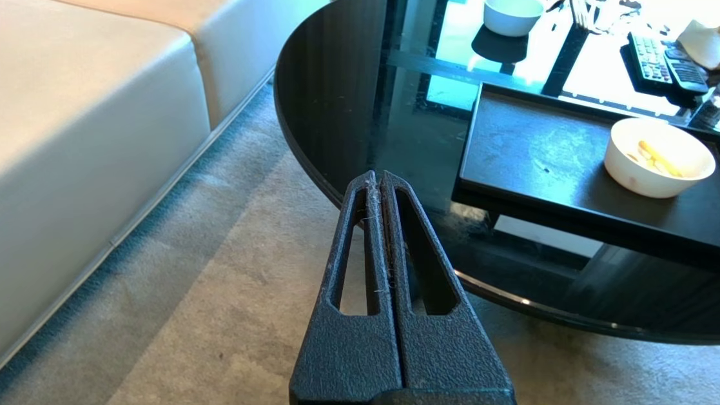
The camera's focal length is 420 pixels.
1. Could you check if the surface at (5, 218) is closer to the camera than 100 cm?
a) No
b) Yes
b
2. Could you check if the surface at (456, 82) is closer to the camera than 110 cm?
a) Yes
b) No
a
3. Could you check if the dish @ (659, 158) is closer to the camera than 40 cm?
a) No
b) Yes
a
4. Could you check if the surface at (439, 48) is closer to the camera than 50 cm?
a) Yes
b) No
b
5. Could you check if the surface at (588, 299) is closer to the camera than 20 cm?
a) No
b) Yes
a
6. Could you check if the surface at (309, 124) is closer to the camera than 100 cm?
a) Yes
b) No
a
